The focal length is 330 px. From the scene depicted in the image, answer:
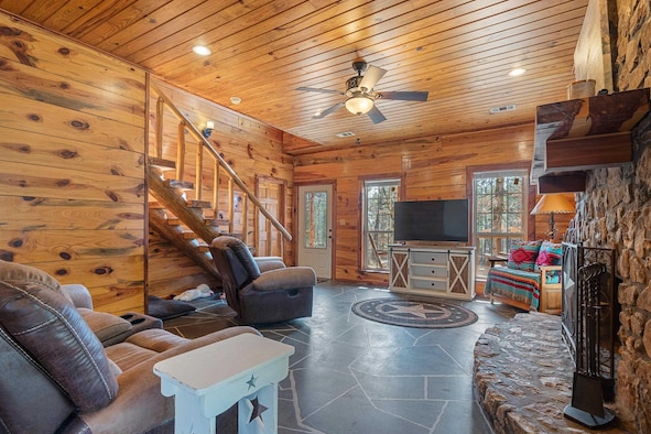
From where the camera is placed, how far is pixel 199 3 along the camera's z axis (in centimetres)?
252

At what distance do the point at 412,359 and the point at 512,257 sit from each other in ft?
8.99

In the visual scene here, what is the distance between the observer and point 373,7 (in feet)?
8.17

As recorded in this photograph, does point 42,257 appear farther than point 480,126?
No

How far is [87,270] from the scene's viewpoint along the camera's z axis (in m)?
3.11

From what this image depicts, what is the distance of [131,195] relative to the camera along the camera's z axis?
3.49 m

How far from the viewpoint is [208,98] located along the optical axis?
4.48 m

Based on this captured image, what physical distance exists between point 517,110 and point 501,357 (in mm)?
3706

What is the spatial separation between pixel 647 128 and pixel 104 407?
2.36 meters

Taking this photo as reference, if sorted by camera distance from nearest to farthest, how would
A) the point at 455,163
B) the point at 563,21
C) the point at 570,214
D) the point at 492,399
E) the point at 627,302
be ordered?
the point at 627,302
the point at 492,399
the point at 563,21
the point at 570,214
the point at 455,163

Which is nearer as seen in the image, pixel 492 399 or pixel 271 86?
pixel 492 399

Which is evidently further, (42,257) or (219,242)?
(219,242)

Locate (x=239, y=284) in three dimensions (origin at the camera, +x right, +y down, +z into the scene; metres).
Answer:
(-0.94, 0.75, 3.62)

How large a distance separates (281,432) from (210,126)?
4.41 metres

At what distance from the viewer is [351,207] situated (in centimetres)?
673

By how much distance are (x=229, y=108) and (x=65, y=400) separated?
14.5 ft

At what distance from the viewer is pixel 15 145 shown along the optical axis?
107 inches

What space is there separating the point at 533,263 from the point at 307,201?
14.5 feet

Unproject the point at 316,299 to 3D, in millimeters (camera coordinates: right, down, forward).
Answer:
(-135, 1282, 5132)

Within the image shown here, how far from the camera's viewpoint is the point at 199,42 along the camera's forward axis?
307 cm

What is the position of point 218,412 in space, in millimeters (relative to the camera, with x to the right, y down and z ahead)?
(-310, 567, 956)

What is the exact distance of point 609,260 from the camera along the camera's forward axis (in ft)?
5.55

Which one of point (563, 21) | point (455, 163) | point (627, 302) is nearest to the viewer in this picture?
point (627, 302)
